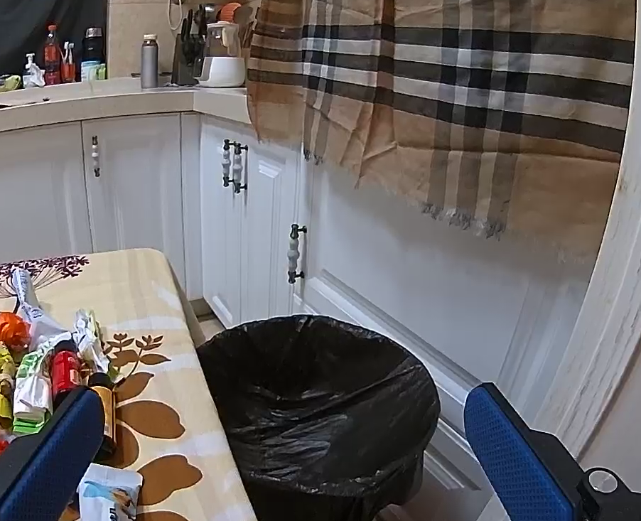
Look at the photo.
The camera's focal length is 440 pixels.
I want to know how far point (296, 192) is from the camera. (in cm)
I'd say 82.6 centimetres.
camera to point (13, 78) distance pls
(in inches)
It's roughly 49.9 inches from the lens.
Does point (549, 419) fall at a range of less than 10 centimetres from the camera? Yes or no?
no
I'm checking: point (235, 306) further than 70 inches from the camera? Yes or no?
no
